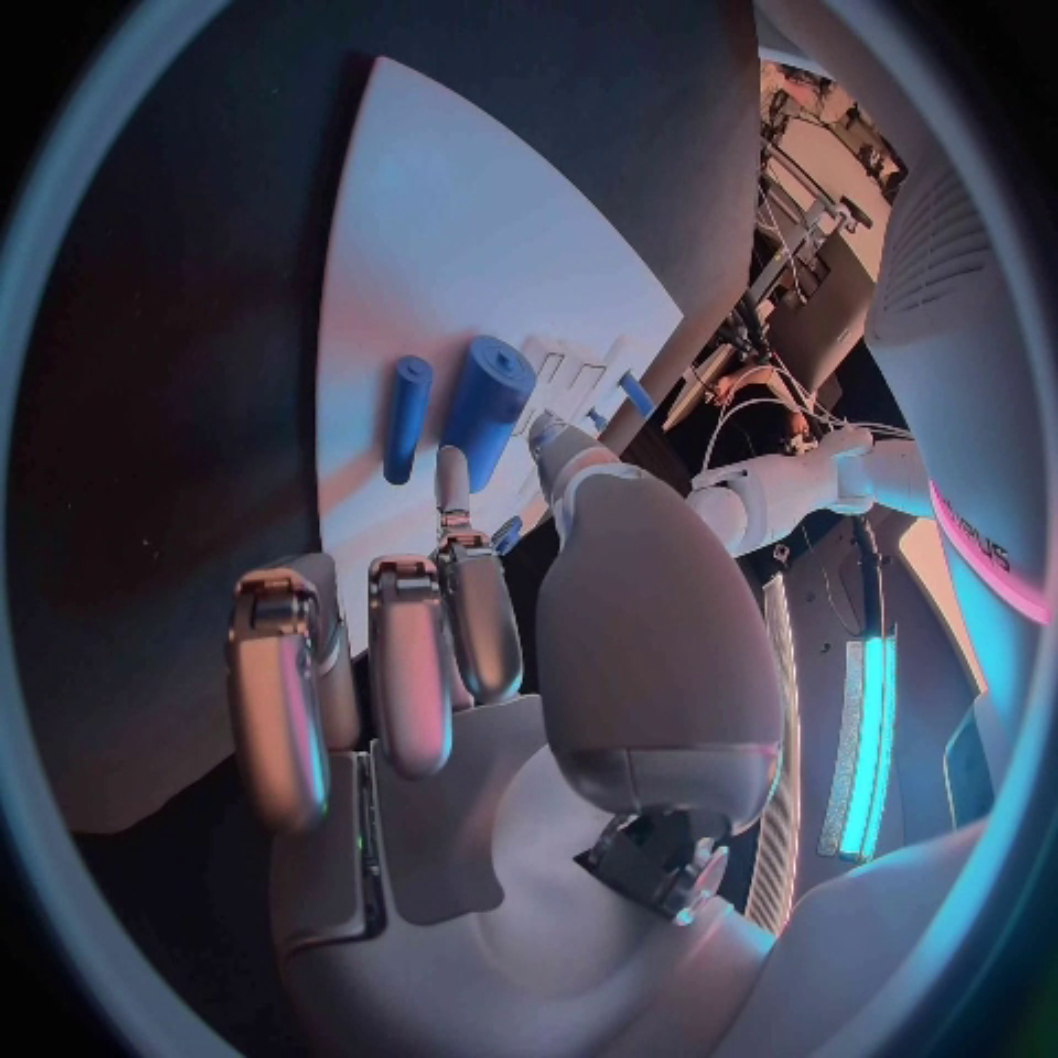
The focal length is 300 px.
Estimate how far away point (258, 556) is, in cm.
11.2
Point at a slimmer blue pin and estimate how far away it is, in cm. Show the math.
Position in the image: (406, 417)
Opposite edges: (397, 484), (415, 358)
Size in the image = √((415 - 397)² + (484 - 358)²) = 127 px
Physical size ≈ 4.9 cm
Depth = focal length · physical size / size in the image = 300 · 4.9 / 127 = 11.6 cm
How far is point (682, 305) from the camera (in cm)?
28.7
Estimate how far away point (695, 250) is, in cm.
20.8
